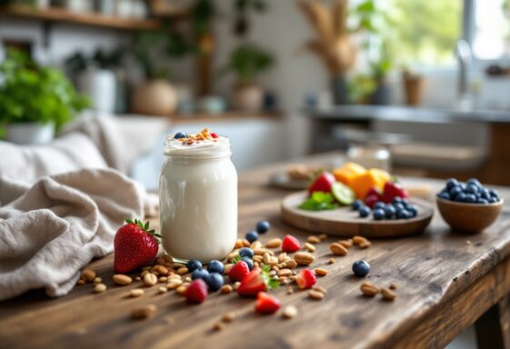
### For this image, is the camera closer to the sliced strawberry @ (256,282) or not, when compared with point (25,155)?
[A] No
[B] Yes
B

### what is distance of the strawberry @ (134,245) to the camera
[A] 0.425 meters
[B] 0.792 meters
B

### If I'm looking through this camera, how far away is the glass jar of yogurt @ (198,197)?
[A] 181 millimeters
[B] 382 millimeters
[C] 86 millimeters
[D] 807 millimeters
D

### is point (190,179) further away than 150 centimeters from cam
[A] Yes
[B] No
B

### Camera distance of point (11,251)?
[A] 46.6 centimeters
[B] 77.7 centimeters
B

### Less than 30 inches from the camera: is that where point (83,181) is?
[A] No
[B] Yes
A

